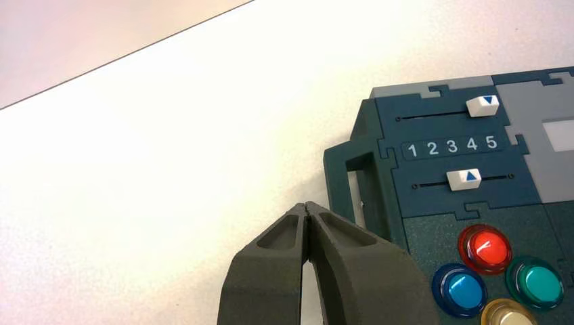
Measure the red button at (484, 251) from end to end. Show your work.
Actual size ≈ 3.3 cm
Opposite edges: (484, 224), (484, 274)
Size in pixels = 274 − 224 = 50 px
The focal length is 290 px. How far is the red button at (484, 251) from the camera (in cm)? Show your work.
Depth = focal length × actual size ÷ size in pixels = 290 × 3.3 ÷ 50 = 19.1 cm
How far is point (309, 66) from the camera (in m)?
0.363
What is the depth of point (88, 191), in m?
0.319
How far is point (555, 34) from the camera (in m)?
0.357
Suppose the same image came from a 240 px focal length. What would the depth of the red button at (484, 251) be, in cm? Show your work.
Depth = focal length × actual size ÷ size in pixels = 240 × 3.3 ÷ 50 = 15.8 cm
